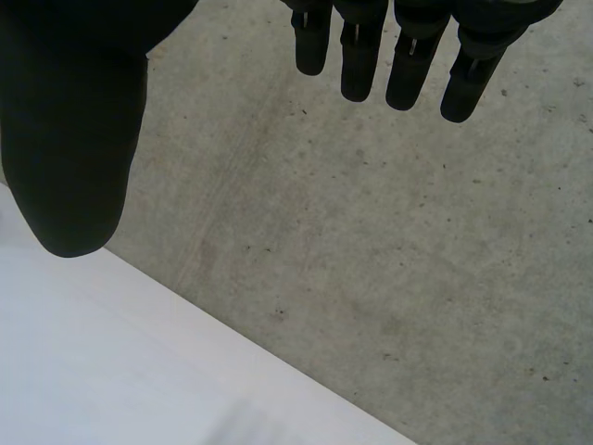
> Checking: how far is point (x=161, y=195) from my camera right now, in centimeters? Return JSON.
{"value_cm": 73.1}
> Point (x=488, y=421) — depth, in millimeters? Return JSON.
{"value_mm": 604}
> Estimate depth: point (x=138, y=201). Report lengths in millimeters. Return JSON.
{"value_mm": 742}
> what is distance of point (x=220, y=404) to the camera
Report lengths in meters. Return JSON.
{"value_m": 0.468}
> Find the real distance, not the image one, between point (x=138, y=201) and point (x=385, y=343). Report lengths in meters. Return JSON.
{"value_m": 0.551}
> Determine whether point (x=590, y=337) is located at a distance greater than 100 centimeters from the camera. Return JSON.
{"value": false}
